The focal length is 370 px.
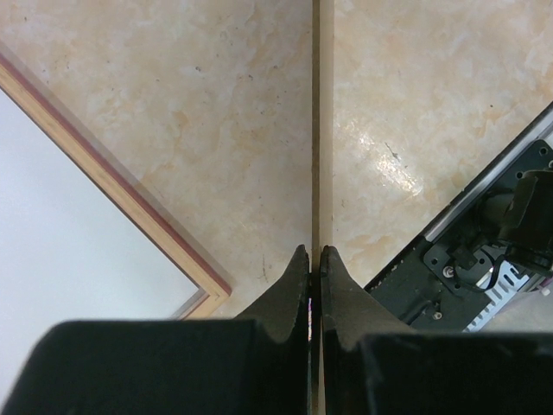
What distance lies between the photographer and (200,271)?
414 mm

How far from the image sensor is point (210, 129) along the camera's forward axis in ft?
1.37

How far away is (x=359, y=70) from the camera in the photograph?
407mm

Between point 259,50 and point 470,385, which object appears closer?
point 470,385

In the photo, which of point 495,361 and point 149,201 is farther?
point 149,201

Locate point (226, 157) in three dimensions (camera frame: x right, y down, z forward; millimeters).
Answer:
(-53, -55, 419)

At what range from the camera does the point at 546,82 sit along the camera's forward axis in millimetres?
403

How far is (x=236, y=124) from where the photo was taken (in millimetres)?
416

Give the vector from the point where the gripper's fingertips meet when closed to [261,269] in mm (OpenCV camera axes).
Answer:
(-33, 50, 277)

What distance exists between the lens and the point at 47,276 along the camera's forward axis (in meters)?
0.43

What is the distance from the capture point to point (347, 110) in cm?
41.0

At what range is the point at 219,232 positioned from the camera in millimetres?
424

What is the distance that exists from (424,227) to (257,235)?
0.639ft

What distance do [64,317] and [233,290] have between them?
0.608 feet

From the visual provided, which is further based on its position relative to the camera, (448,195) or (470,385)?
(448,195)

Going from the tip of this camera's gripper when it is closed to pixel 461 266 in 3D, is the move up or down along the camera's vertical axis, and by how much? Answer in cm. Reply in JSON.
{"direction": "down", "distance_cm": 4.9}

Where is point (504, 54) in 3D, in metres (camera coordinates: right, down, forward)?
(0.263, -0.177, 0.403)

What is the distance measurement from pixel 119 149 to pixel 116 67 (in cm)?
8.7

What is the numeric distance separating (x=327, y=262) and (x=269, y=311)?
0.04 metres

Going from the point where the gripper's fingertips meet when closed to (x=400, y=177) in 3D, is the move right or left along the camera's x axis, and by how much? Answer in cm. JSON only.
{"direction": "right", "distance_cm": 12.5}

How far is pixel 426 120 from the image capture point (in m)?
0.41

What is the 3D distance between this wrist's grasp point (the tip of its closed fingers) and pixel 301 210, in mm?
273

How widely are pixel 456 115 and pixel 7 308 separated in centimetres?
54.1

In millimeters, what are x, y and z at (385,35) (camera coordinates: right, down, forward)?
(122, -192, 406)

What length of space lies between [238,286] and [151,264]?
0.10 meters
